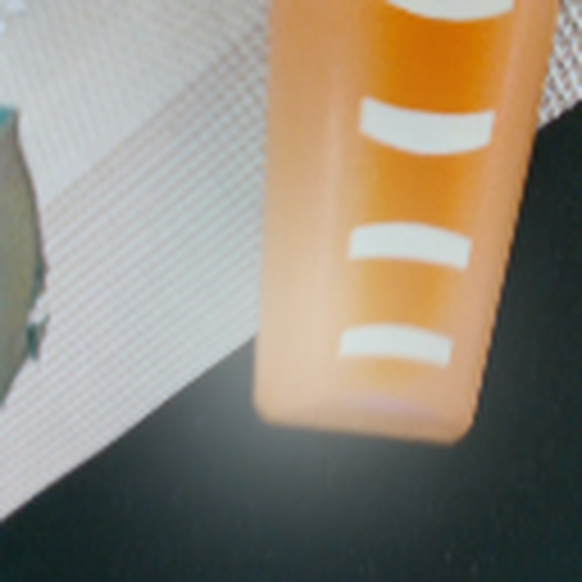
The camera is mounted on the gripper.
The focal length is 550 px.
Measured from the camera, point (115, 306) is 13.9 cm away.
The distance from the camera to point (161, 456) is 15.1 cm.
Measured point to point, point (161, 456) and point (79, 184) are 5.9 cm apart.
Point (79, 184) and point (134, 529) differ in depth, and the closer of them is point (79, 184).
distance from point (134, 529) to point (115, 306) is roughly 5.1 cm
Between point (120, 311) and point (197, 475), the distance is 4.0 cm.
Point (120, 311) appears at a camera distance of 14.0 cm.
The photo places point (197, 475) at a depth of 15.2 cm.
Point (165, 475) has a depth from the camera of 15.3 cm.
